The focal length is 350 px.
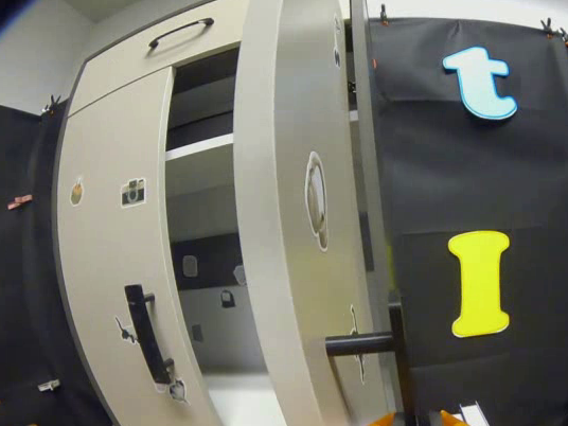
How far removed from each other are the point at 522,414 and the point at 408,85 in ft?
2.530

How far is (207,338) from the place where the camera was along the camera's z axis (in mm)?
476

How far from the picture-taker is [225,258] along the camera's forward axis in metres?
0.471

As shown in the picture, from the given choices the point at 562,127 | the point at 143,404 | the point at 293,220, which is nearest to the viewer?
the point at 293,220

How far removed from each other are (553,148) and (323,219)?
1.952ft

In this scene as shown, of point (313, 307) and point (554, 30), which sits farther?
point (554, 30)

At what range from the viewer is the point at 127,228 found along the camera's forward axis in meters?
0.280

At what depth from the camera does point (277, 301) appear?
0.071 meters

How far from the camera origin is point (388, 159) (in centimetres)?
54.6

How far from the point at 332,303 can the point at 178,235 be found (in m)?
0.423

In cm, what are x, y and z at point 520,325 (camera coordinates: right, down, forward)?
(40.6, 22.4, 45.9)

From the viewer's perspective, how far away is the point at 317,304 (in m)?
0.089

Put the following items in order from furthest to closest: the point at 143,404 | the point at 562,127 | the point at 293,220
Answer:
1. the point at 562,127
2. the point at 143,404
3. the point at 293,220

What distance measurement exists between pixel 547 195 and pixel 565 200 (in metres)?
0.040

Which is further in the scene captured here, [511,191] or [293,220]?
[511,191]

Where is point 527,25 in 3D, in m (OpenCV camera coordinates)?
(0.463, -0.515, 0.516)

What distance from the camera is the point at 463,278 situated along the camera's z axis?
19.57 inches

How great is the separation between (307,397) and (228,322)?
1.401ft

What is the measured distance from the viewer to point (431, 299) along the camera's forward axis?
50.9cm

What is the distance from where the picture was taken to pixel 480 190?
1.646 ft

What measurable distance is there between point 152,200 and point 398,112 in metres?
0.444

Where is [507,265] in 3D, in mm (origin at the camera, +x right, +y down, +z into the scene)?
(372, 95, 477)
